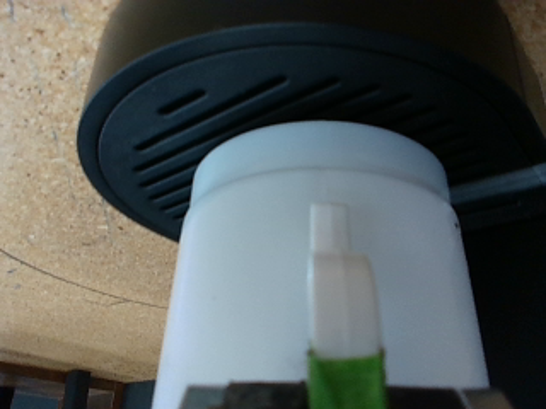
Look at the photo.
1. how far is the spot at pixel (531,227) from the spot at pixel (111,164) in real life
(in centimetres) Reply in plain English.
As the crow flies, the spot at pixel (111,164) to the spot at pixel (531,227) is 11.9 centimetres.
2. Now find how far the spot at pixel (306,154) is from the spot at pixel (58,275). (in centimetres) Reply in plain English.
The direct distance between the spot at pixel (58,275) and the spot at pixel (306,154) works out to 25.4 centimetres.
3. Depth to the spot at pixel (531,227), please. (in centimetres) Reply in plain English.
From where the picture was taken, the spot at pixel (531,227) is about 15.2 centimetres away.
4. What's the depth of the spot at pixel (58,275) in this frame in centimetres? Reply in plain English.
The image puts the spot at pixel (58,275) at a depth of 31.5 centimetres.
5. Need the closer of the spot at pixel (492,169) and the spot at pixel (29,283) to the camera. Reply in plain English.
Of the spot at pixel (492,169) and the spot at pixel (29,283), the lower depth value goes to the spot at pixel (492,169).
